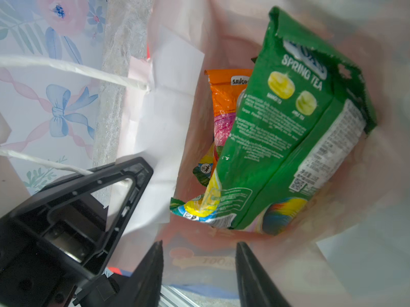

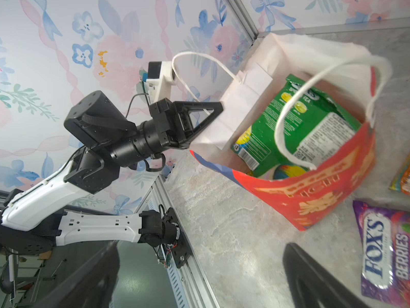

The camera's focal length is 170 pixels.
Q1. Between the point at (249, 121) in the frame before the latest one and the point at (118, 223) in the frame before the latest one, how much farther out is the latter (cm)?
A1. 2.3 cm

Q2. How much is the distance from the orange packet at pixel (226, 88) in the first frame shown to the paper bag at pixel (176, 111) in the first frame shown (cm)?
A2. 4.2 cm

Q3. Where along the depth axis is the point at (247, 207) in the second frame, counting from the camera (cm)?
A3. 46.3 cm

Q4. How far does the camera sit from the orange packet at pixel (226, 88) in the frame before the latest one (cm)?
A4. 13.2 cm

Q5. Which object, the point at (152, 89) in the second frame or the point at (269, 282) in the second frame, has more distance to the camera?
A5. the point at (269, 282) in the second frame

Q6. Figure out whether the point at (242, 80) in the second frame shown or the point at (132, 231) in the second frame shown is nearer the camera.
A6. the point at (242, 80) in the second frame shown

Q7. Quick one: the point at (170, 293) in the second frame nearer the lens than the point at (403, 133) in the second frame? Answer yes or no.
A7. no

